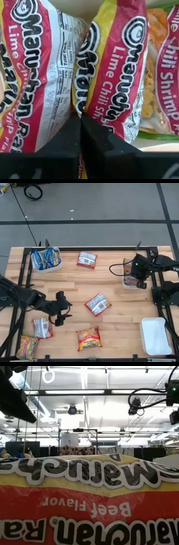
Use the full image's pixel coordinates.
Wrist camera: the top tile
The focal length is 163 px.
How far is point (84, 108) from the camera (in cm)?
10.7
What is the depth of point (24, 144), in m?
0.096
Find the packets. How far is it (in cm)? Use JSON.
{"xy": [116, 65], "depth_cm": 9.7}
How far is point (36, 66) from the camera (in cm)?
9.0
